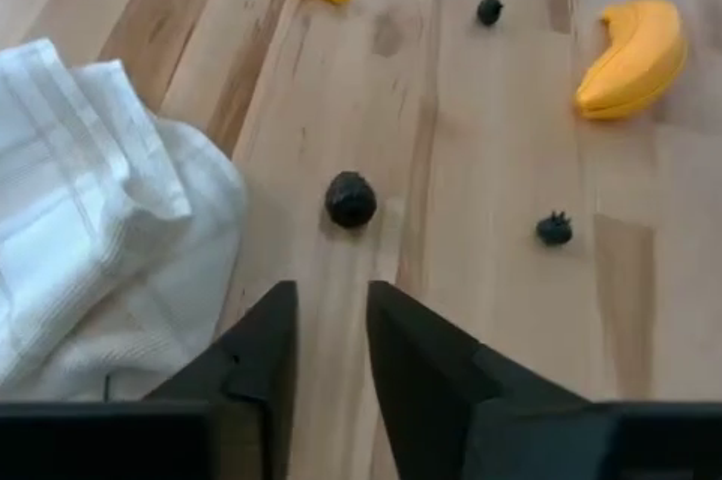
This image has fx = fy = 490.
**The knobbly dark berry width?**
Approx. 23 mm

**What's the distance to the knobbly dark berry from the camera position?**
Approx. 217 mm

